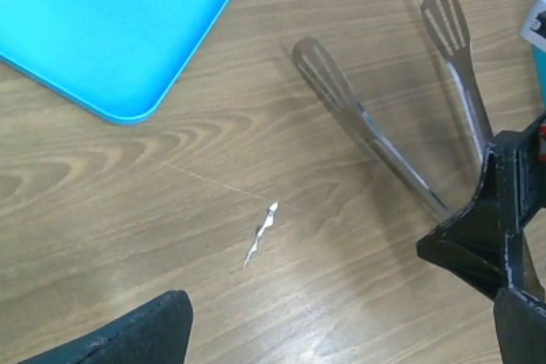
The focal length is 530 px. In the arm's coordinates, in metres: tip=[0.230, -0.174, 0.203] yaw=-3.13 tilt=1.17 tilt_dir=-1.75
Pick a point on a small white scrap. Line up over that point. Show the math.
Small white scrap: at (270, 211)
Spot straight below the gripper: (206, 341)
Offset right in the image: about 0.038 m
Offset up in the image: about 0.088 m
Image right, in the arm's axes = (cos(yaw), sin(yaw)) = (cos(-3.13), sin(-3.13)) = (-1.000, -0.012)
Image up, in the arm's axes = (-sin(yaw), cos(yaw)) = (0.012, -1.000)
Move = offset right * image right + offset up * image up = 0.038 * (-1.000, -0.012) + 0.088 * (0.012, -1.000) = (-0.037, -0.088) m
New position = tip + move = (0.230, -0.174) + (-0.037, -0.088) = (0.193, -0.262) m
Distance to move = sqrt((-0.037)^2 + (-0.088)^2) = 0.095 m
Lined up to begin with (within 0.02 m)? 0.095 >= 0.02, so no
